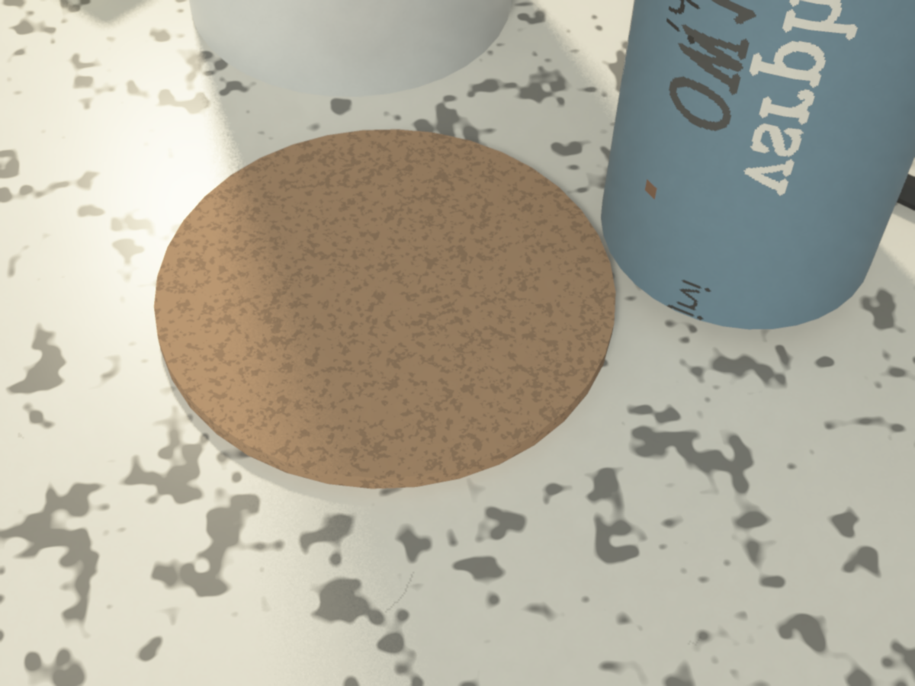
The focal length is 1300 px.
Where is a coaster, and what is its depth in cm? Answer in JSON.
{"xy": [384, 308], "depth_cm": 28.0}
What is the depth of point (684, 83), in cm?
23.8
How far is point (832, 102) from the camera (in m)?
0.228
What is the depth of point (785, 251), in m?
0.257
